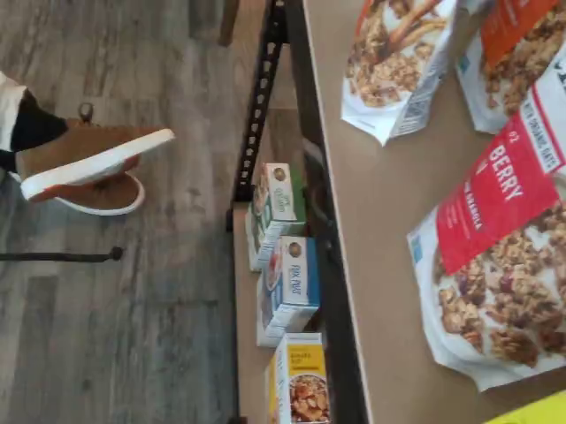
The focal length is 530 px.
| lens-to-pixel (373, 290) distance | 36.6 cm. |
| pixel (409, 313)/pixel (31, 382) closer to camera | Pixel (409, 313). |
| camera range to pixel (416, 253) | 37.0 cm. |
